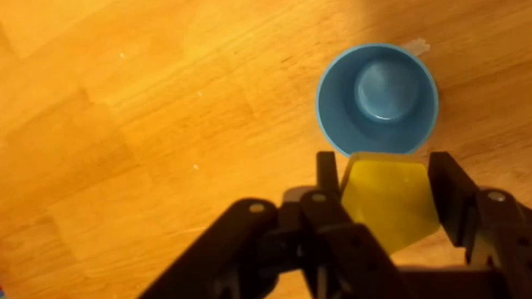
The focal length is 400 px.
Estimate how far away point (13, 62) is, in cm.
46.7
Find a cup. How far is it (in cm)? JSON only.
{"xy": [378, 99], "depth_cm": 33.7}
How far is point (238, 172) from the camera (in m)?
0.42
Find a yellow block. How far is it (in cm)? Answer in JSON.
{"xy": [391, 206], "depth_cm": 15.1}
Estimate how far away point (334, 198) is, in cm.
12.5
